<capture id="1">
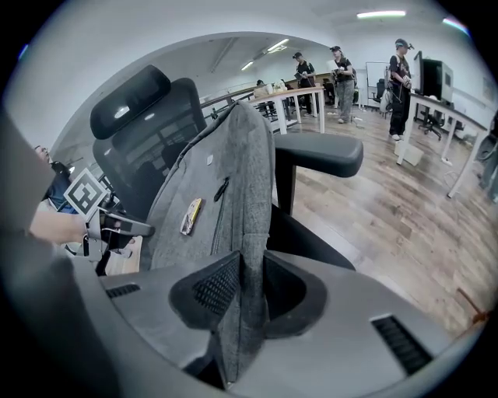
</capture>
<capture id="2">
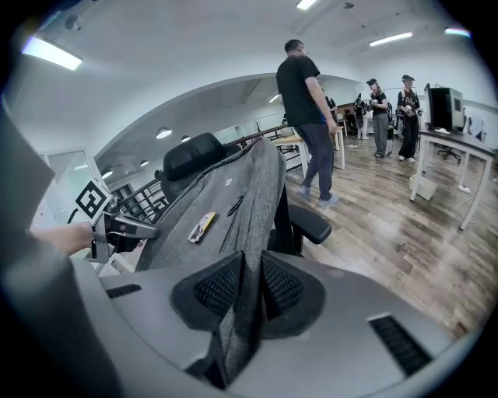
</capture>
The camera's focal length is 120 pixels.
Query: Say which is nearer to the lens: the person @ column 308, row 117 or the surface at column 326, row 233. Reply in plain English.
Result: Of the person @ column 308, row 117 and the surface at column 326, row 233, nearest the camera position is the surface at column 326, row 233.
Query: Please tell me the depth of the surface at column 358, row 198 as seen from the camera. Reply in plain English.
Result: The surface at column 358, row 198 sits 1128 millimeters from the camera.
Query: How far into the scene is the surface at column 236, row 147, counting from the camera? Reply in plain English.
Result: The distance from the camera to the surface at column 236, row 147 is 662 millimeters.
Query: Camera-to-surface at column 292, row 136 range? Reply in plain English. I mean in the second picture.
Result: The surface at column 292, row 136 appears at a camera distance of 1843 millimeters.
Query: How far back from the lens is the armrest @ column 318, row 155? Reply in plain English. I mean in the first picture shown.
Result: The depth of the armrest @ column 318, row 155 is 123 millimeters.
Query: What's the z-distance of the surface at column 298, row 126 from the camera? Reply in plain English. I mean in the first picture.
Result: Looking through the camera, the surface at column 298, row 126 is about 2294 millimeters away.
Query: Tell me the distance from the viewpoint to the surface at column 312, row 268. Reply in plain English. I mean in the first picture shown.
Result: The distance from the camera to the surface at column 312, row 268 is 67 millimeters.
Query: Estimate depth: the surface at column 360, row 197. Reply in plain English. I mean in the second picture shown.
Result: From where the picture was taken, the surface at column 360, row 197 is about 1120 millimeters away.
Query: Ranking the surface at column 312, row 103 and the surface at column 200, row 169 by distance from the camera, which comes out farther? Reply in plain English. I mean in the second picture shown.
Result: Checking the surface at column 312, row 103 against the surface at column 200, row 169, the farther from the camera turns out to be the surface at column 312, row 103.
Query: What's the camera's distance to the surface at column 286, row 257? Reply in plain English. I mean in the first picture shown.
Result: Measured from the camera, the surface at column 286, row 257 is 89 millimeters away.
